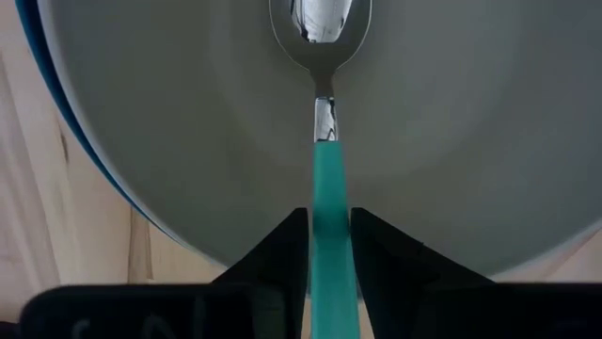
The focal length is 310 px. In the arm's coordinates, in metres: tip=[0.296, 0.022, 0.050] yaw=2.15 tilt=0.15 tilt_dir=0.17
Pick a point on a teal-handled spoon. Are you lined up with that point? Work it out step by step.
Teal-handled spoon: at (327, 179)
Going straight down, the gripper lands at: (331, 225)
Error right in the picture ≈ -0.002 m
Error up in the picture ≈ 0.019 m
Picture right, in the arm's axes = (cos(yaw), sin(yaw)) = (cos(2.15), sin(2.15)) = (-0.547, 0.837)
Picture up, in the arm's axes = (-sin(yaw), cos(yaw)) = (-0.837, -0.547)
Move = error right × picture right + error up × picture up = -0.002 × (-0.547, 0.837) + 0.019 × (-0.837, -0.547) = (-0.015, -0.012) m
New position = tip + move = (0.296, 0.022) + (-0.015, -0.012) = (0.281, 0.010) m
Distance to move = √((-0.015)² + (-0.012)²) = 0.019 m
Lined up (within 0.02 m)? 0.019 < 0.02, so yes
